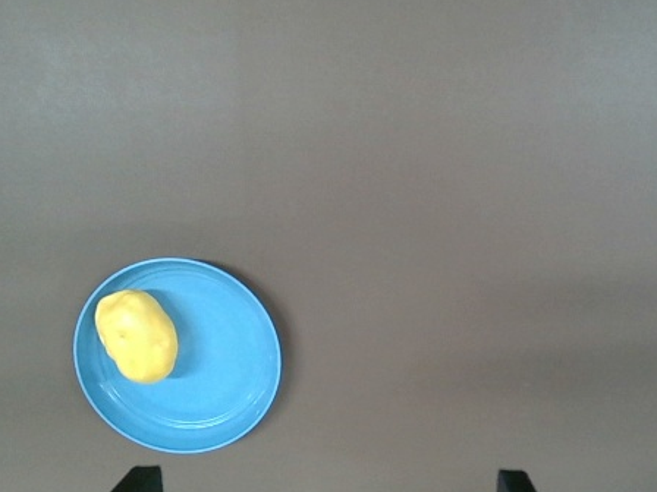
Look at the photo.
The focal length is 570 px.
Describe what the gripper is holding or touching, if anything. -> The gripper isn't holding or touching anything.
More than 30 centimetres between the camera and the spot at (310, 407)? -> Yes.
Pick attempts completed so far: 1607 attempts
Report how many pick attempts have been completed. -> 1607 attempts
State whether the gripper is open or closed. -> Open
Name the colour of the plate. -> Blue
